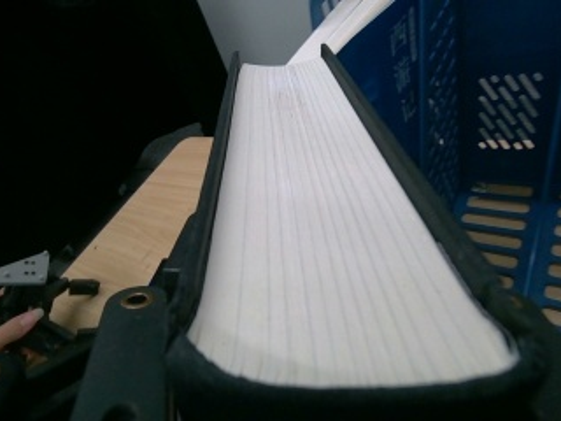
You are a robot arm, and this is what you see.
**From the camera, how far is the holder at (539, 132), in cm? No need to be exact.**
About 37 centimeters.

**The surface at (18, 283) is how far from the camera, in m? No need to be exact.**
About 0.44 meters.

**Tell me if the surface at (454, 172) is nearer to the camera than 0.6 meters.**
Yes.

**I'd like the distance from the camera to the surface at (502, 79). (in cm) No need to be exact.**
About 35 centimeters.

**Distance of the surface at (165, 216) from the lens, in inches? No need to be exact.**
About 25 inches.

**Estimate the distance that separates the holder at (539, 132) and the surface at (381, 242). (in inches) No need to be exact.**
About 15 inches.

